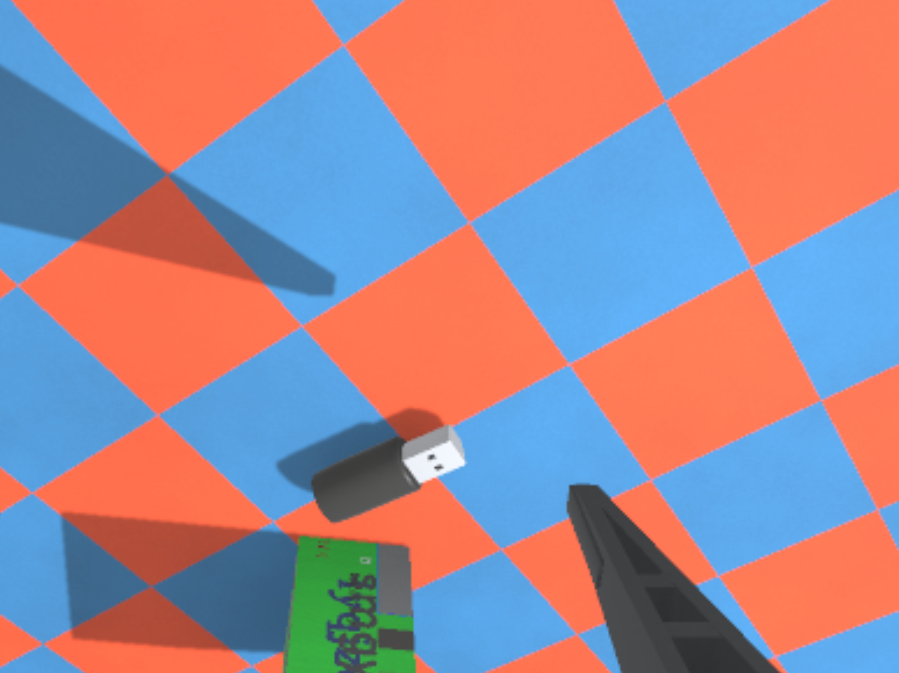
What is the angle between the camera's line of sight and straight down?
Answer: 33°
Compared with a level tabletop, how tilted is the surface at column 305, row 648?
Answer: 90°
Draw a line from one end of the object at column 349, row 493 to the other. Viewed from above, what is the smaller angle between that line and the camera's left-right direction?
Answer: 27°
